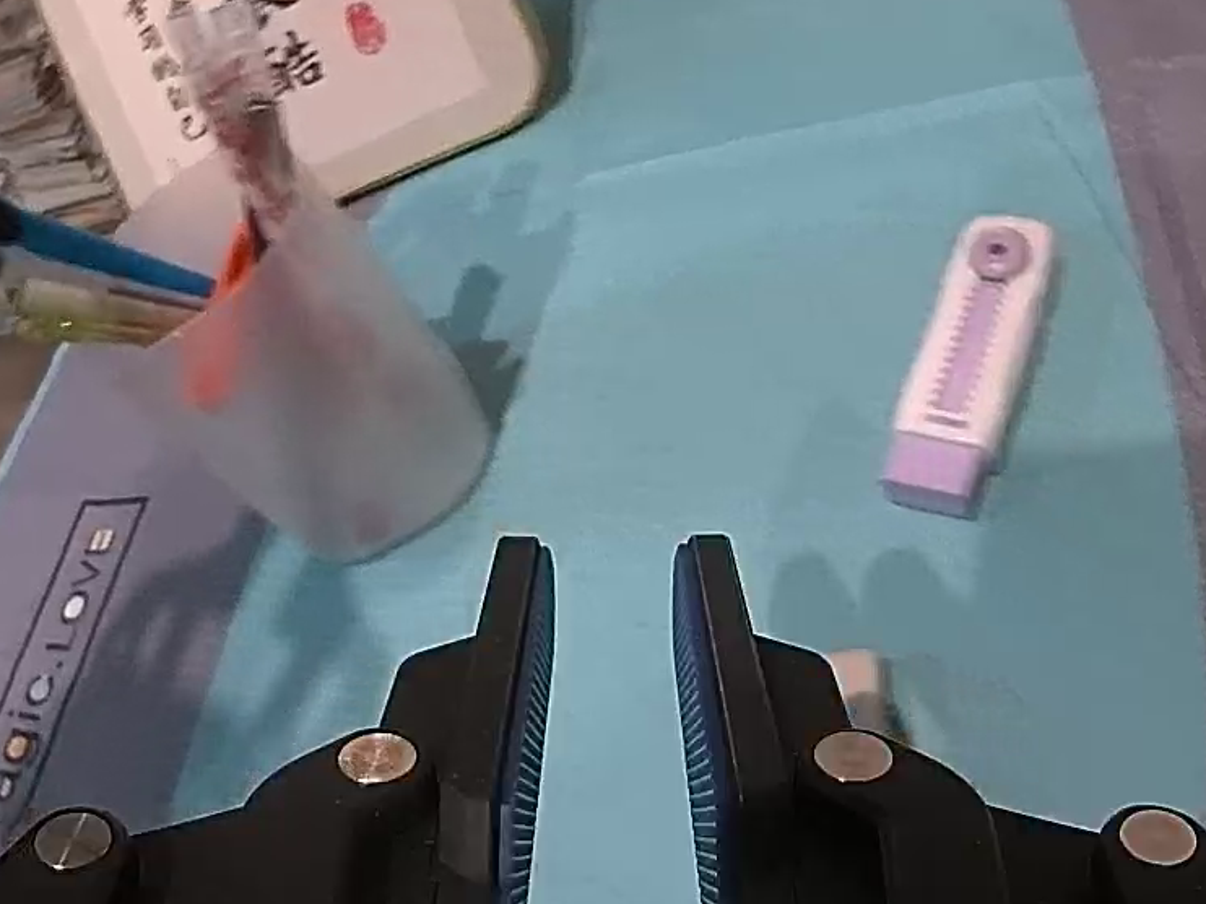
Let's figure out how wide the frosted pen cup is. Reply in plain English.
Edge to edge, the frosted pen cup spans 6.5 cm.
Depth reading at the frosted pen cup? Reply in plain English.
The camera is separated from the frosted pen cup by 22.6 cm.
